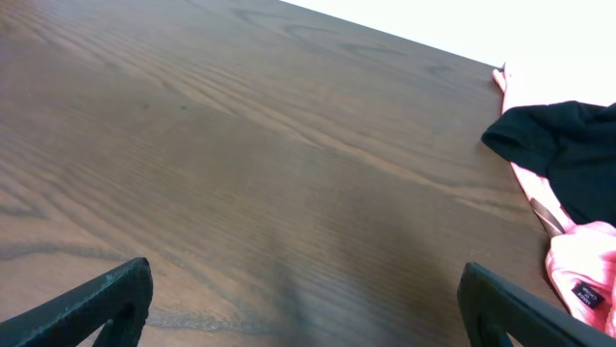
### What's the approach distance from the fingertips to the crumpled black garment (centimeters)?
Depth-wise, along the approach, the crumpled black garment lies in front of the fingers by 24.6 centimeters.

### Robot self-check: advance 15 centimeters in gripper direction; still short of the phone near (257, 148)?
I can't spot any phone.

